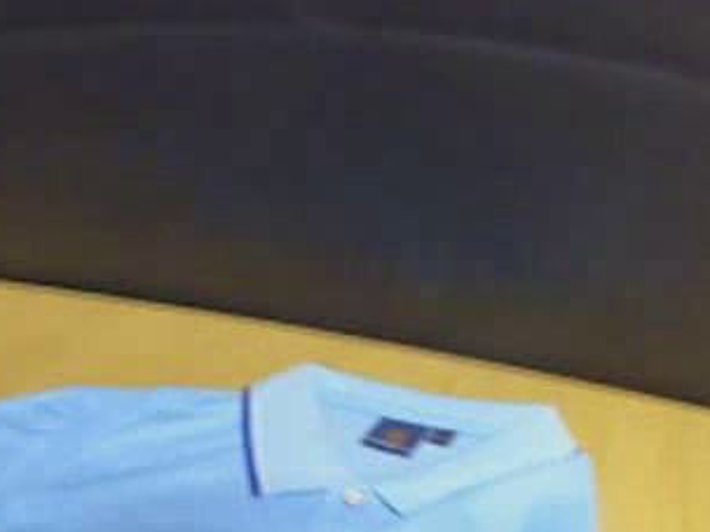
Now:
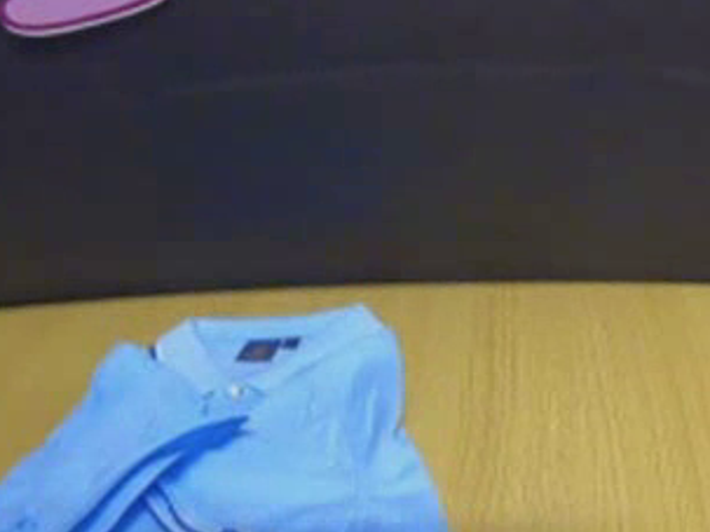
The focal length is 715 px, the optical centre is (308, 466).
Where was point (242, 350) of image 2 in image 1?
[372, 429]
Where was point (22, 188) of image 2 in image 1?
[112, 133]
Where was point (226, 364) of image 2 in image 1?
[345, 441]
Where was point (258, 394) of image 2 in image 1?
[373, 516]
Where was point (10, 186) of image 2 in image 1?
[97, 126]
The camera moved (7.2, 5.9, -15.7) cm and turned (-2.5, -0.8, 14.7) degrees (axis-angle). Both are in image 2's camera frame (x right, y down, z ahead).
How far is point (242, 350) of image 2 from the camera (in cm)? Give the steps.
In image 1: (372, 429)
Lens distortion: too large to triangulate
Estimated depth ≈ 54.7 cm
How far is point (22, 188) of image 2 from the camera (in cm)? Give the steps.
In image 1: (112, 133)
Lens distortion: too large to triangulate
Estimated depth ≈ 53.8 cm
